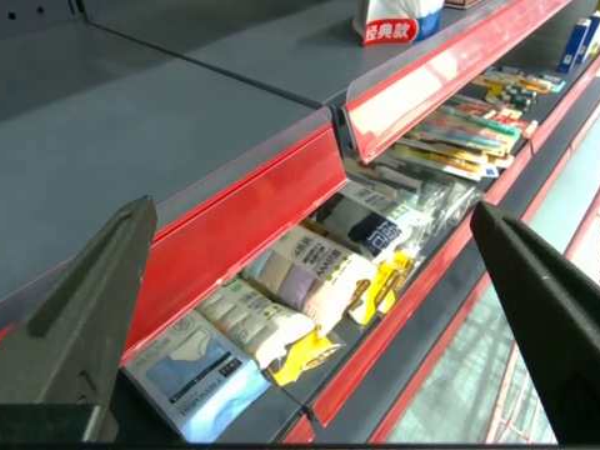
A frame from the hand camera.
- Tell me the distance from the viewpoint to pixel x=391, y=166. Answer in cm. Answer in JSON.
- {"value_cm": 85.5}
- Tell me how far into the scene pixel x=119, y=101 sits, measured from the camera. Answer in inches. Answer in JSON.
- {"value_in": 10.6}
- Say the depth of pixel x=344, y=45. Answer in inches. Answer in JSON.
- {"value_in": 13.1}
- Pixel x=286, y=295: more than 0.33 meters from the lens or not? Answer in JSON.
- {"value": true}
